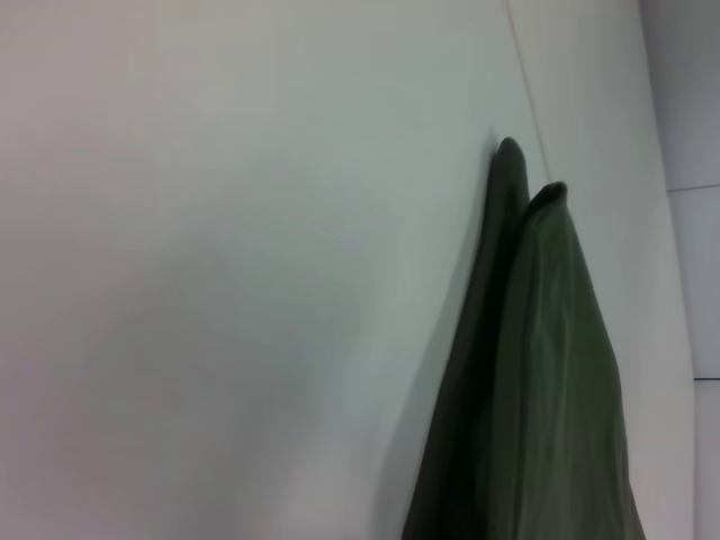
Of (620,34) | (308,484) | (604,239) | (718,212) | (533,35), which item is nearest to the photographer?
(308,484)

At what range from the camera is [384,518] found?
0.647ft

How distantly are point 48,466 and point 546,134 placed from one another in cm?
34.4

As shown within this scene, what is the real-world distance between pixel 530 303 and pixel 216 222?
0.502 ft

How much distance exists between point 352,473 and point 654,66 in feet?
2.809

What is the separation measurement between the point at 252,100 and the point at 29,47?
0.057 m

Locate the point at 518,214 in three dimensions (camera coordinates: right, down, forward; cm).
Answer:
(7.2, -2.6, 30.0)

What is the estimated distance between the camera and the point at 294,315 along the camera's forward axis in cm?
16.6

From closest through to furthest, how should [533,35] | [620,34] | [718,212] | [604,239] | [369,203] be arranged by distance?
1. [369,203]
2. [533,35]
3. [604,239]
4. [620,34]
5. [718,212]

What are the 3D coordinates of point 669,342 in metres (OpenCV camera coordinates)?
(0.394, 0.085, 0.858)

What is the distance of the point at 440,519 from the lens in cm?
22.7

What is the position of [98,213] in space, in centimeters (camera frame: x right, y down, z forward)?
(-4.3, -1.0, 11.8)

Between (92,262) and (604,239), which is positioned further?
(604,239)

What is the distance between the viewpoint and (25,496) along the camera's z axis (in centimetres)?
10.2

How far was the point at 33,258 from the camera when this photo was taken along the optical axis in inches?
4.19

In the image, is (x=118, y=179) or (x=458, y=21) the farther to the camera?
(x=458, y=21)

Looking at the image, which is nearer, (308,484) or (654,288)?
(308,484)

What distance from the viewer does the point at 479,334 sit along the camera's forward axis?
259mm

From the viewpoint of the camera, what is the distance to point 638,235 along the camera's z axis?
68.1cm

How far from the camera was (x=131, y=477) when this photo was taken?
119 mm

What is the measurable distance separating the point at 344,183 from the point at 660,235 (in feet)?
2.505

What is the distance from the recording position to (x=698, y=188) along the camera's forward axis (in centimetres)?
96.3

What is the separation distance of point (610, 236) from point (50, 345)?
1.670 feet
